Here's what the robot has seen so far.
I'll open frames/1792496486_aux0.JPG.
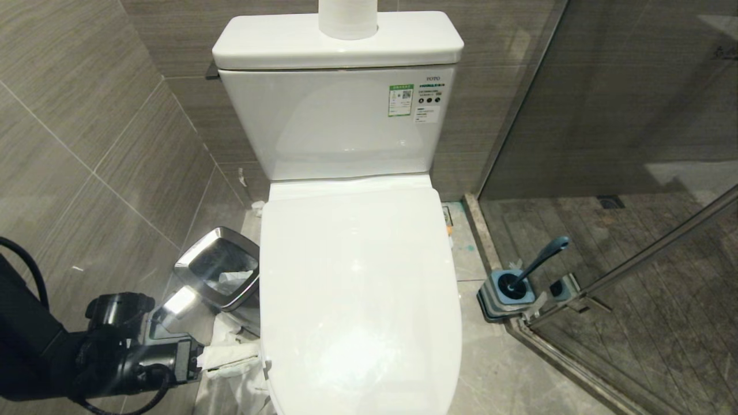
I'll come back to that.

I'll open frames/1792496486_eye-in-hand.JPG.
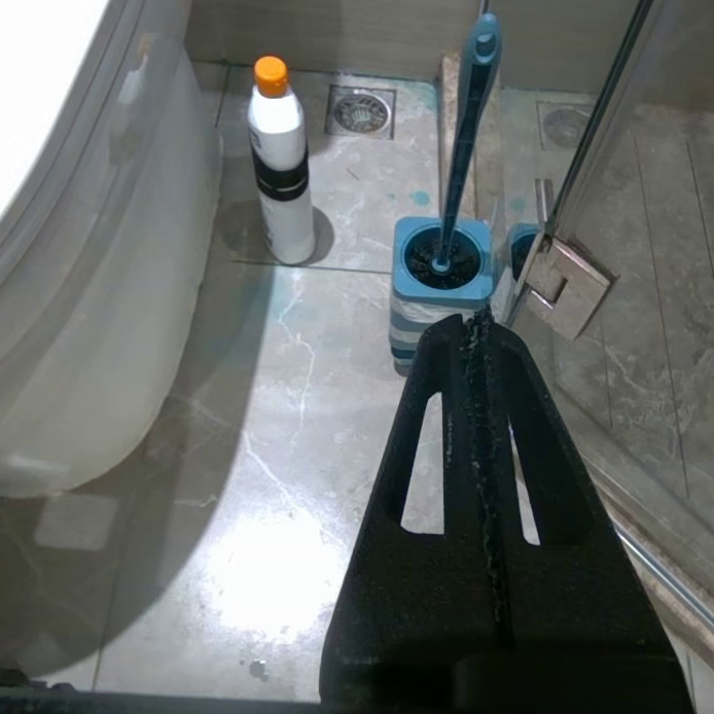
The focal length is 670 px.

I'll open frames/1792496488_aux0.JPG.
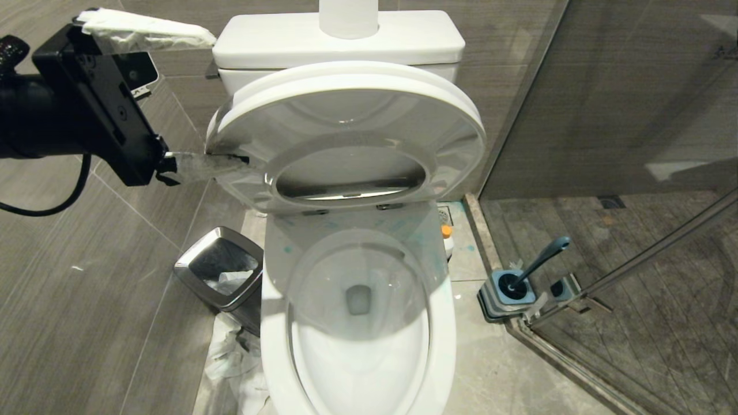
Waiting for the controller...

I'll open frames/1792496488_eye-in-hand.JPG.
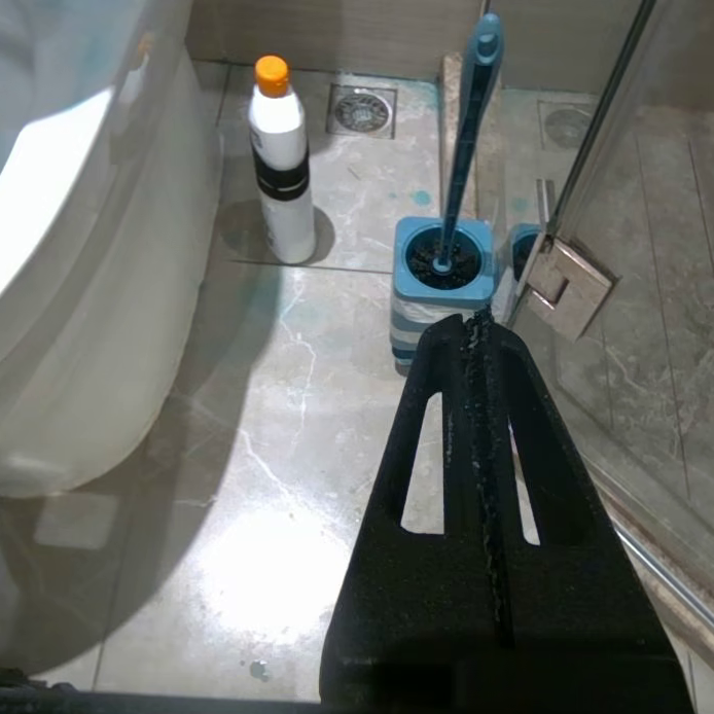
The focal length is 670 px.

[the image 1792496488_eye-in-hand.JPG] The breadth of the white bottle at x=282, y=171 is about 0.05 meters.
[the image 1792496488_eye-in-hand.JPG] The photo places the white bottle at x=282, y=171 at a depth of 0.65 meters.
